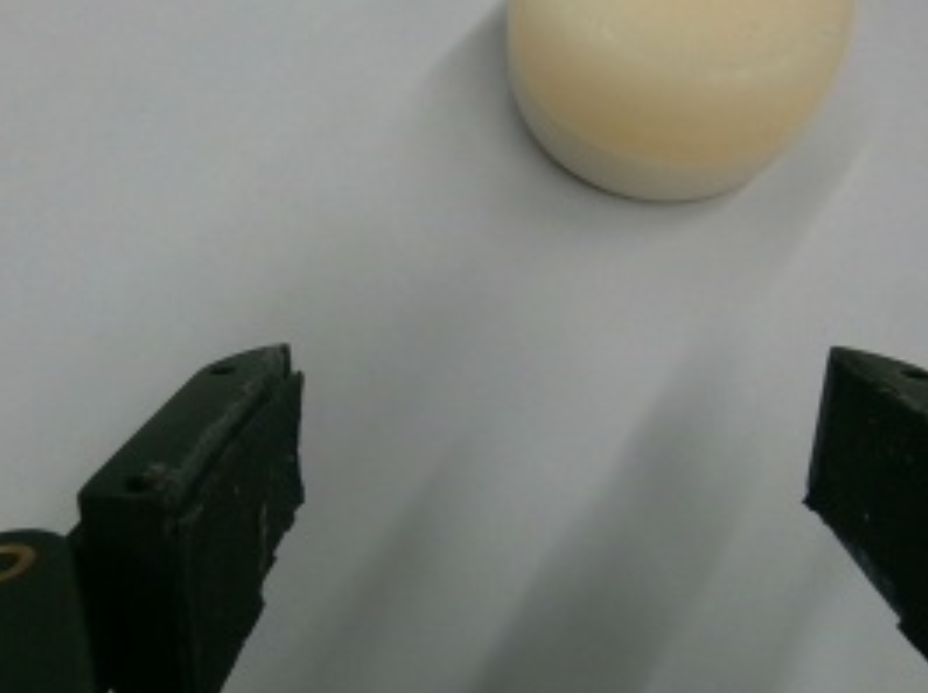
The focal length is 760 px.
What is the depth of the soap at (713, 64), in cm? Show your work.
Actual size ≈ 6.0 cm
Edges: (509, 64), (838, 64)
Apparent size = 838 - 509 = 329 px
Distance = focal length * actual size / apparent size = 760 * 6.0 / 329 = 13.9 cm
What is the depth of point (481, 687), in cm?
12.5
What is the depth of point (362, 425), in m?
0.142
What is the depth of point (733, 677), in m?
0.127
